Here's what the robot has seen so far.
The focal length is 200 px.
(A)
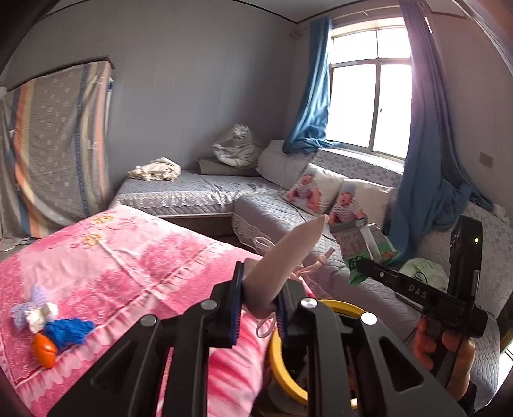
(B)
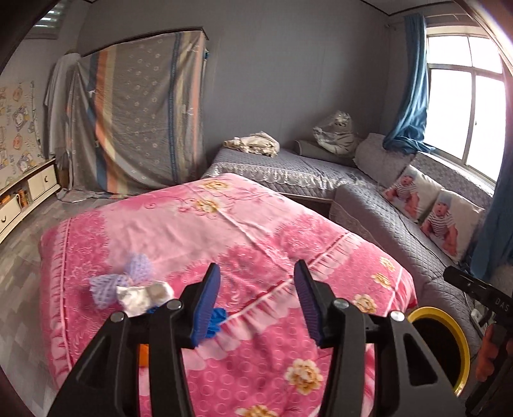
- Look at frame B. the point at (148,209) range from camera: 48 centimeters.
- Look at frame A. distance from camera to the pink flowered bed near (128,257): 42 centimeters.
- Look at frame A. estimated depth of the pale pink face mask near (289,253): 9 centimeters.
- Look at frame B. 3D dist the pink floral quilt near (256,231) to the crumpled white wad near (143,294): 30 centimeters.
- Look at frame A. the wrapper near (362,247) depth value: 22 centimeters.
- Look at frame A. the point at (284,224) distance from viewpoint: 107 centimeters.
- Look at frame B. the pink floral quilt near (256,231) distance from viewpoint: 46 centimeters.
